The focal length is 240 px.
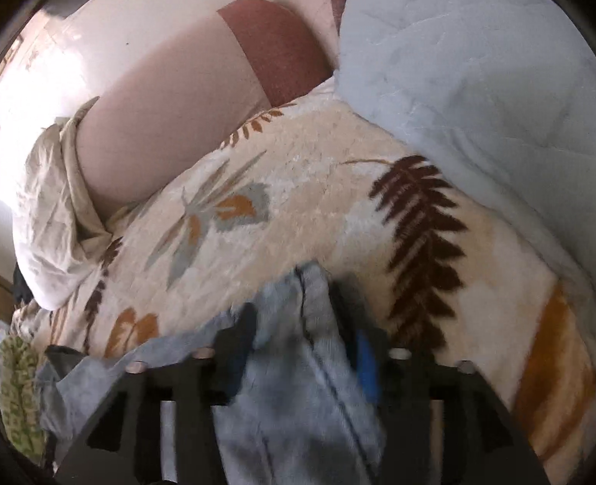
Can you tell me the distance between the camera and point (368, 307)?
0.397 ft

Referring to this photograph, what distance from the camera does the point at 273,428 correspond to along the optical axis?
0.098m

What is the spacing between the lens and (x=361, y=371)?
0.073m

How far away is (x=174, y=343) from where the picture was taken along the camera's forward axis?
0.149 m

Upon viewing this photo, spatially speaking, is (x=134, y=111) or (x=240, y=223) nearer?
(x=240, y=223)

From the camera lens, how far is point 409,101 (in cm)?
14.1

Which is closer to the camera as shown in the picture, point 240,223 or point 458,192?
point 458,192

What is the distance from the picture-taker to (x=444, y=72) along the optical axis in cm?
10.1

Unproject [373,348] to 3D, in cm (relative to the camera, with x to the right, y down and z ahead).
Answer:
(2.8, 4.0, 7.9)

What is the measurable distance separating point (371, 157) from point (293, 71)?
0.201 m

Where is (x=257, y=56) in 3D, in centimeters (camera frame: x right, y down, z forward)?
(-5.3, -24.5, 23.7)

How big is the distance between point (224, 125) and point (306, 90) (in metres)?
0.123

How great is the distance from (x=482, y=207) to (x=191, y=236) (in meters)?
0.237

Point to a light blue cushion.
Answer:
(473,87)

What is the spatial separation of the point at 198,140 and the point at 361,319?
0.312 metres

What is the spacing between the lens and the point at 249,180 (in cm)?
21.0

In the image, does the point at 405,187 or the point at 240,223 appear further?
the point at 240,223

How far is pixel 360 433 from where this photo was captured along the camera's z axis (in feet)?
0.287

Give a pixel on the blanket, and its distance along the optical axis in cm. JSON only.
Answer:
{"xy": [301, 183], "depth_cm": 18.2}
